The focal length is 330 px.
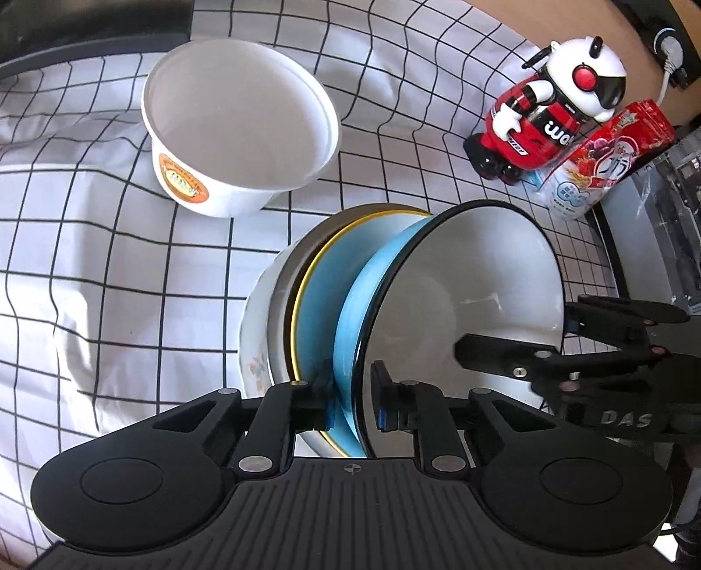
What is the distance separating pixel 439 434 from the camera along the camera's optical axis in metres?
0.07

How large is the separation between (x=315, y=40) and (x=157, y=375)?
33.0cm

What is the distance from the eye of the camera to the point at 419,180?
0.34m

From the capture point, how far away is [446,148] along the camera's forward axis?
37.9cm

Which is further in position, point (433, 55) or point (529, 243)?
point (433, 55)

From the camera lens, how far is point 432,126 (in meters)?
0.36

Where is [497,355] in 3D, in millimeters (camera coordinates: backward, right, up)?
(-146, 71, -32)

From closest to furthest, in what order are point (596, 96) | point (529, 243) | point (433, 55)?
1. point (529, 243)
2. point (596, 96)
3. point (433, 55)

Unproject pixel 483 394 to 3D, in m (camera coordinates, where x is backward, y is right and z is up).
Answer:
(-0.093, 0.041, -0.033)

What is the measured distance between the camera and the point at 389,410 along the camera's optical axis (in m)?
0.10

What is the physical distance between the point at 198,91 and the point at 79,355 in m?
0.21

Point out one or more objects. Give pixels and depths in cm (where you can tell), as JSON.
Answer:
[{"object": "red snack packet", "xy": [605, 153], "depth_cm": 29.3}, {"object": "white floral plate", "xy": [254, 346]}, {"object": "black grid", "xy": [109, 272], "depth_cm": 18.6}]

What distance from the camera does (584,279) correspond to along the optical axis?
0.42 metres

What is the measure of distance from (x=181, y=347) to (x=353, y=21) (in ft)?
1.14

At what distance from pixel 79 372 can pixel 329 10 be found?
38.9 centimetres

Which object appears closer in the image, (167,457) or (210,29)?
(167,457)

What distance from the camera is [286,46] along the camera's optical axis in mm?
259

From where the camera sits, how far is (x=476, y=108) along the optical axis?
14.52 inches
